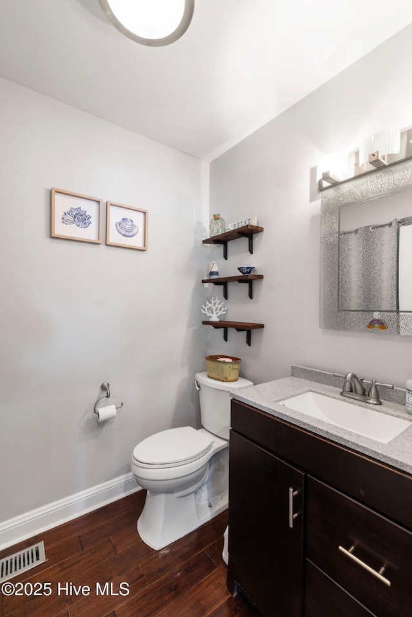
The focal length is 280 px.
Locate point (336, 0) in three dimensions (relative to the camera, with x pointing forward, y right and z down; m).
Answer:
(1.07, 0.50, -1.19)

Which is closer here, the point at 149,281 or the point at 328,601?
the point at 328,601

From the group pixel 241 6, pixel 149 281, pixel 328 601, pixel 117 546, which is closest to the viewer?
pixel 328 601

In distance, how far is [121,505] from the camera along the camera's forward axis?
1.77 meters

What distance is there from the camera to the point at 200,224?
2.22 meters

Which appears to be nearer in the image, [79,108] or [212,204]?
[79,108]

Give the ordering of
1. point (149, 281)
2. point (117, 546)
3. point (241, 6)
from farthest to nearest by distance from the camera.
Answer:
point (149, 281), point (117, 546), point (241, 6)

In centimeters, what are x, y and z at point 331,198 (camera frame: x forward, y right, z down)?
(140, 63, -55)

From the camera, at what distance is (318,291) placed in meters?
1.48

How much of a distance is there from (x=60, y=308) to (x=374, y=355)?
1663 millimetres

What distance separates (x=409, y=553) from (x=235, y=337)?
140 cm

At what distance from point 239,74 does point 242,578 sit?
2.32 m

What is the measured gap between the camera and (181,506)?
154 cm

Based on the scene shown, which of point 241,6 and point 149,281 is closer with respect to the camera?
point 241,6

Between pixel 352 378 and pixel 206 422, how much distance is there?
3.25 feet

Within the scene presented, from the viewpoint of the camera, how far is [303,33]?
3.91ft

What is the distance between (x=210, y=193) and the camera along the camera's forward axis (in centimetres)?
225

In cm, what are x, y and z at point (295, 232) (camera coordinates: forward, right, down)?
(160, 51, -44)

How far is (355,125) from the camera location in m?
1.32

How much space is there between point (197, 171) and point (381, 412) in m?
2.01

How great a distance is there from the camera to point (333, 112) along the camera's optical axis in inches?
55.7

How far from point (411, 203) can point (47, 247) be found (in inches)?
70.5

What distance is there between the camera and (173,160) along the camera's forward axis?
6.77 feet
